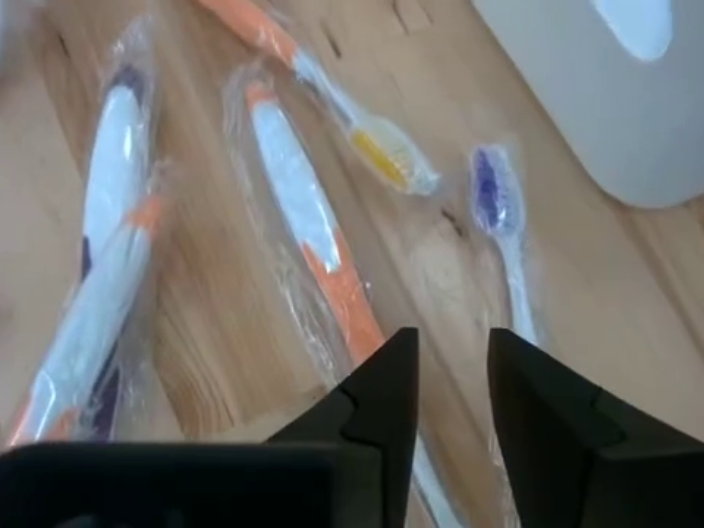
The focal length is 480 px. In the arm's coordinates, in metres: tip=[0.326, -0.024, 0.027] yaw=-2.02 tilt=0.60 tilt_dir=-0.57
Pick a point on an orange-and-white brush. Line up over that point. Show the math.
Orange-and-white brush: pixel (307, 241)
Where the gripper would land: (433, 356)
Offset right in the picture ≈ -0.039 m
Offset up in the picture ≈ 0.035 m
Picture right, in the arm's axes = (cos(yaw), sin(yaw)) = (cos(-2.02), sin(-2.02)) = (-0.434, -0.901)
Picture up, in the arm's axes = (-sin(yaw), cos(yaw)) = (0.901, -0.434)
Move = offset right · picture right + offset up · picture up = -0.039 · (-0.434, -0.901) + 0.035 · (0.901, -0.434) = (0.048, 0.020) m
Goal = tip + move = (0.326, -0.024) + (0.048, 0.020) = (0.374, -0.004) m
Length of the move = √(0.048² + 0.020²) = 0.052 m
Lined up before moving (within 0.02 m)? 0.052 ≥ 0.02, so no
